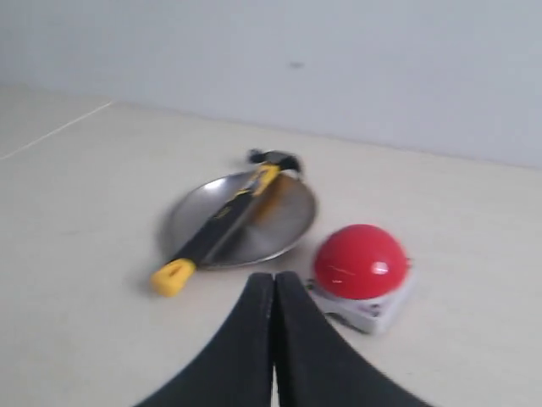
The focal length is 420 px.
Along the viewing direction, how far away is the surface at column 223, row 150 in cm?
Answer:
around 73.3 centimetres
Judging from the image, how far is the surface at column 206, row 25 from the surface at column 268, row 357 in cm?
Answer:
around 73.0 centimetres
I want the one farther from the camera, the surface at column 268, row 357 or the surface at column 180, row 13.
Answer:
the surface at column 180, row 13
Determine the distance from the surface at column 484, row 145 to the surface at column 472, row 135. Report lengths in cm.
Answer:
around 2.2 centimetres
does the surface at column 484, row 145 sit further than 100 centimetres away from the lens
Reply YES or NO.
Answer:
NO
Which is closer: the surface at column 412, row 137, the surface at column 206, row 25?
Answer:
the surface at column 412, row 137
